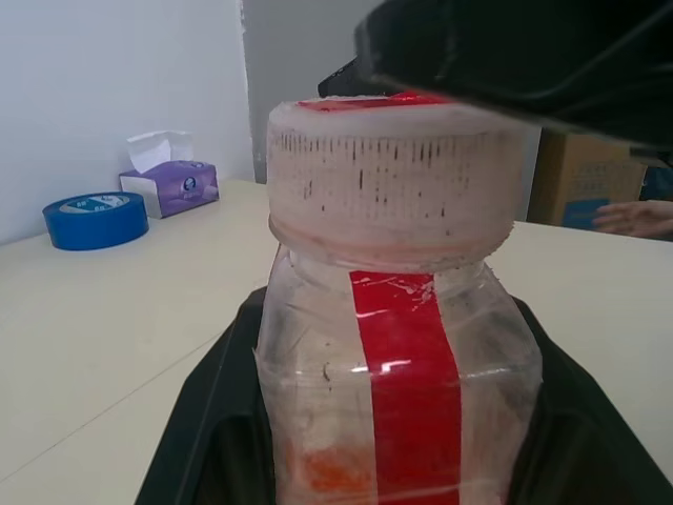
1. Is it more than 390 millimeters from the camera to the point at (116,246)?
yes
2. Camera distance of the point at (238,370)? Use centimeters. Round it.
about 6 centimeters
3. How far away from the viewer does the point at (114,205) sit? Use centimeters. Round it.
about 58 centimeters
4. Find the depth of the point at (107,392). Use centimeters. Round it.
about 28 centimeters
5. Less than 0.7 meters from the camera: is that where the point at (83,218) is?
yes
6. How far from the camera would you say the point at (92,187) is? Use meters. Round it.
about 0.62 meters
